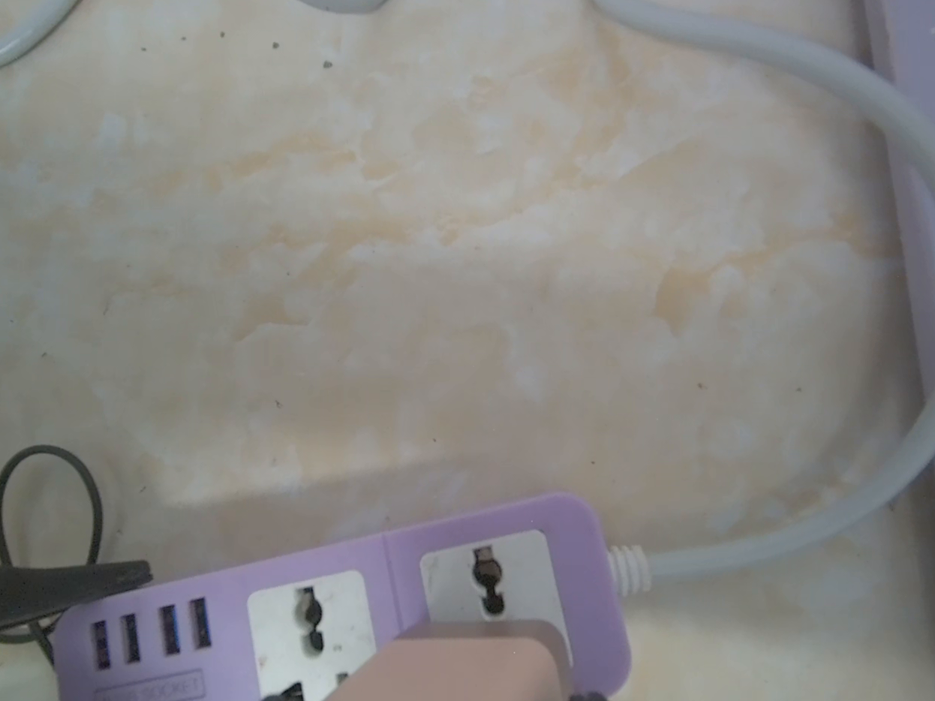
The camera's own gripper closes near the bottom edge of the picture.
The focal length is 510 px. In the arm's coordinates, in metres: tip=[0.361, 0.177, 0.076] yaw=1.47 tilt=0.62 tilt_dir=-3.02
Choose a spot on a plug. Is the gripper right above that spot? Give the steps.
Plug: at (444, 682)
Where the gripper would land: (435, 685)
Error right in the picture ≈ 0.004 m
Error up in the picture ≈ 0.004 m
Picture right, in the arm's axes = (cos(yaw), sin(yaw)) = (cos(1.47), sin(1.47)) = (0.101, 0.995)
Picture up, in the arm's axes = (-sin(yaw), cos(yaw)) = (-0.995, 0.101)
Move = error right · picture right + error up · picture up = 0.004 · (0.101, 0.995) + 0.004 · (-0.995, 0.101) = (-0.004, 0.004) m
New position = tip + move = (0.361, 0.177) + (-0.004, 0.004) = (0.357, 0.181) m
Distance to move = √((-0.004)² + 0.004²) = 0.006 m
Lined up (within 0.02 m)? 0.006 < 0.02, so yes
